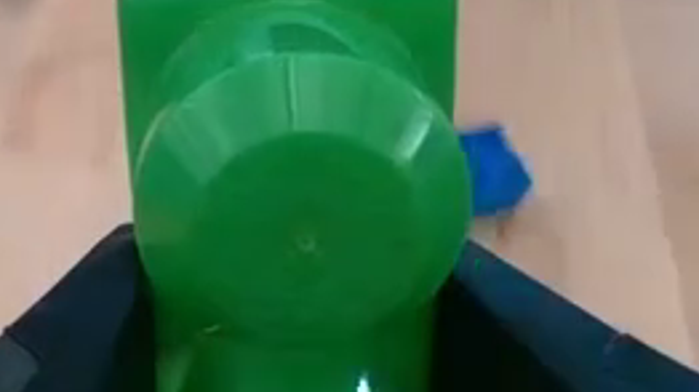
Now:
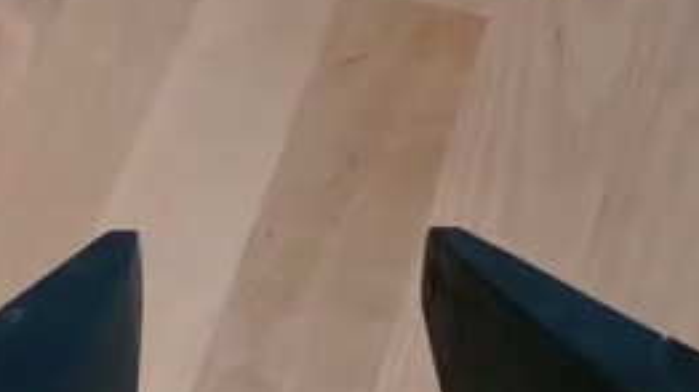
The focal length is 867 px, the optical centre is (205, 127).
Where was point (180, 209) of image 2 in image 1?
out of view
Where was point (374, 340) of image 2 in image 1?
out of view
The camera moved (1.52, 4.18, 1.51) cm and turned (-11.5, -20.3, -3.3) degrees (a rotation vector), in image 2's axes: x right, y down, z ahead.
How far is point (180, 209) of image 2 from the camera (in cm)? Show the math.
Match in image 1: out of view, so can't triangulate
Depth by eye ≈ 26.6 cm
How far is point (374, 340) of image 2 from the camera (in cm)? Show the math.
Match in image 1: out of view, so can't triangulate
Depth by eye ≈ 24.1 cm
